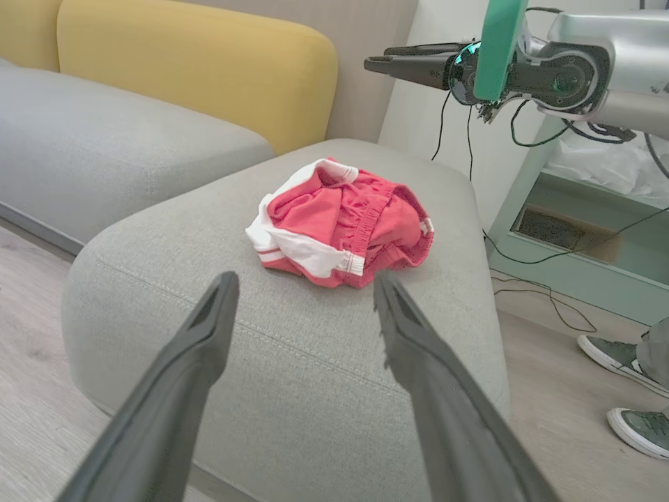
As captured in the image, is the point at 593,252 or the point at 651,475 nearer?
the point at 651,475

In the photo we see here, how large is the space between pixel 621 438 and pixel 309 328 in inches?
34.11

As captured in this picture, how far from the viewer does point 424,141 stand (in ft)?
4.83

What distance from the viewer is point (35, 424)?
1.642ft

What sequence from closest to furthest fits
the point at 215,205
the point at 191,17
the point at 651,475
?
the point at 215,205
the point at 651,475
the point at 191,17

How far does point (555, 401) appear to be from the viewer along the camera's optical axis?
840 millimetres

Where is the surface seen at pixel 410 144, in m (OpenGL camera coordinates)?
(0.328, 0.465, -1.490)

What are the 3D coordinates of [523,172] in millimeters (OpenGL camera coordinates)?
(709, 298, -1310)

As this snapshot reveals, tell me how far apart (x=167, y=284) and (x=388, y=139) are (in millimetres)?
1329

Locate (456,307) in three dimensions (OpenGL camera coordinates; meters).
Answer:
(0.148, -0.068, -0.428)

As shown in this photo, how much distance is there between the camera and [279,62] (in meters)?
1.01

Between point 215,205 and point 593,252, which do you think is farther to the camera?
point 593,252

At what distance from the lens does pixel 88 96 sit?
0.91 meters

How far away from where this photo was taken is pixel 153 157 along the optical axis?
2.230 feet

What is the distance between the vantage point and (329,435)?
1.096 feet

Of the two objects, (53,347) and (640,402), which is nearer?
(53,347)

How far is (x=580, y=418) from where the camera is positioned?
2.661 feet

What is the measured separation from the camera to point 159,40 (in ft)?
3.64

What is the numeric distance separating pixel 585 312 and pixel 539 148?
0.62 meters

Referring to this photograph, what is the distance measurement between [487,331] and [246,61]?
41.06 inches

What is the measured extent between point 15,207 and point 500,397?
1.09 metres

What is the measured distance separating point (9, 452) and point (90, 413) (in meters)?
0.11

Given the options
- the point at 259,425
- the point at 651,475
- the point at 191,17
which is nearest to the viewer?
the point at 259,425
